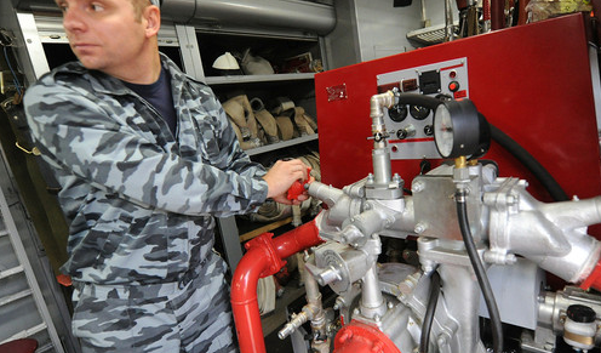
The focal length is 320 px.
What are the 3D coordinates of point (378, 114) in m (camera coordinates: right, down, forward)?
(0.19, -0.15, 0.74)

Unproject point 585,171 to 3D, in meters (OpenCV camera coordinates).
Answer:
(0.77, -0.01, 0.79)

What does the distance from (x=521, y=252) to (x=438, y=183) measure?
21cm

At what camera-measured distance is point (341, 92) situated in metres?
1.27

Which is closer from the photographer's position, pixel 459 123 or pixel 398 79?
pixel 459 123

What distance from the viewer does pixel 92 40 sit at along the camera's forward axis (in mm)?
888

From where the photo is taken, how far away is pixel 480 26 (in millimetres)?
1496

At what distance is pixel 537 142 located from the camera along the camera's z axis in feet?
2.80

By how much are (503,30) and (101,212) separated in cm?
127

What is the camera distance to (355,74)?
3.96 ft

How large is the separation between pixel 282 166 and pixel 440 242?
0.52m

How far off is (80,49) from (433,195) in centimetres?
98

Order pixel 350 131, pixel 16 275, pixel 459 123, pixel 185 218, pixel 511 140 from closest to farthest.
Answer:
1. pixel 459 123
2. pixel 511 140
3. pixel 185 218
4. pixel 350 131
5. pixel 16 275

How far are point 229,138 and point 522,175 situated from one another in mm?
1029

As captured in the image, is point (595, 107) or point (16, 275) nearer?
point (595, 107)

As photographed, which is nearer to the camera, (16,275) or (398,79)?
(398,79)

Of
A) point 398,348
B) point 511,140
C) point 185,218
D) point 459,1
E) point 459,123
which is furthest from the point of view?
point 459,1

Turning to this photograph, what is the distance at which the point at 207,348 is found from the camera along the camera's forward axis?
117 centimetres

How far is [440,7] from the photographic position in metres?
3.72

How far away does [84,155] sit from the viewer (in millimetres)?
842

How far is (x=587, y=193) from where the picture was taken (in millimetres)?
804

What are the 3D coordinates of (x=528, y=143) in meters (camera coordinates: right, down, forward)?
(0.67, -0.10, 0.87)

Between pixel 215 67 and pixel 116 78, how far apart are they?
1438 millimetres
